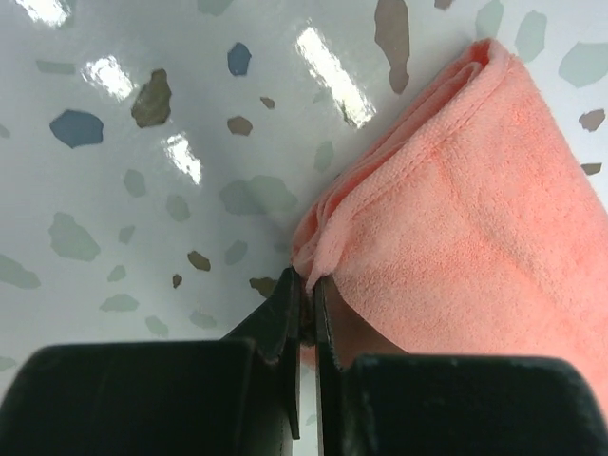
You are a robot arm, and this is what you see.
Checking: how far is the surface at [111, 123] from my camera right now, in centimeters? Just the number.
12.1
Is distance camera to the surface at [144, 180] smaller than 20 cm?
yes
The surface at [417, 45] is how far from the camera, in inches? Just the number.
4.9
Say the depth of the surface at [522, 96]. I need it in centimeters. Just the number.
12.8
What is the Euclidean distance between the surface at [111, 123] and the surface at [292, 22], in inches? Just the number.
2.6
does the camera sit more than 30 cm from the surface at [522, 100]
no
